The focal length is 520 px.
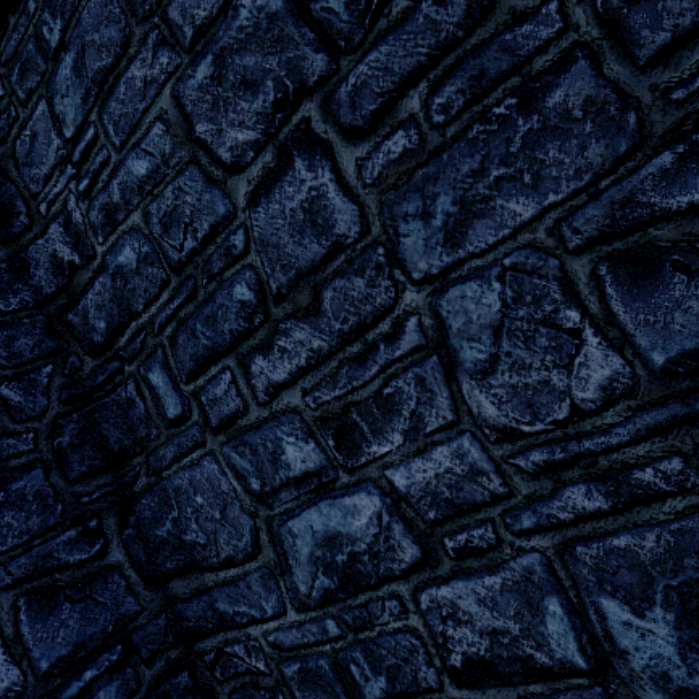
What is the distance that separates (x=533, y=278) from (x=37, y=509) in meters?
3.80

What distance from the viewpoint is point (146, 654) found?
13.4 ft

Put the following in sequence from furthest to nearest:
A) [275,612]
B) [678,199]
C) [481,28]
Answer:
[275,612], [481,28], [678,199]

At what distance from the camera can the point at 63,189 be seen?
4.22 metres

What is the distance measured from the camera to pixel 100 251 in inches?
161

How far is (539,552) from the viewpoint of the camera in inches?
99.5

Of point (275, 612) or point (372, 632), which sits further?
point (275, 612)

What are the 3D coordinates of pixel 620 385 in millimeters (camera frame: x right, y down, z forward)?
(1154, 144, 2144)

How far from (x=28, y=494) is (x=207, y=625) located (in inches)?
63.3

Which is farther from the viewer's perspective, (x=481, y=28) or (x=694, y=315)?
(x=481, y=28)

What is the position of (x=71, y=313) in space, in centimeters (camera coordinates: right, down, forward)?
(-228, -32, 444)

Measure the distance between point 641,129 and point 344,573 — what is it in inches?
113

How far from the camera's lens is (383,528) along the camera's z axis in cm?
305

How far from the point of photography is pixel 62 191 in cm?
424

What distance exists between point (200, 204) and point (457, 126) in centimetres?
182

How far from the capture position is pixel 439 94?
2302 millimetres

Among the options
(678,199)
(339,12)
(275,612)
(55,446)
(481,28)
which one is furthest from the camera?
(55,446)

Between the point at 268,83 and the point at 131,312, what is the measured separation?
2.06 m

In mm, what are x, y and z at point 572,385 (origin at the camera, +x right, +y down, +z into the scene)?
(994, 150, 2260)

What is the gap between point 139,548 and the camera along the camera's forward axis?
426 centimetres

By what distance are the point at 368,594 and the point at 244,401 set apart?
1392mm

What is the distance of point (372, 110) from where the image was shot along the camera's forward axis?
2.52 m

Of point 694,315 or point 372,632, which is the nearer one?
point 694,315
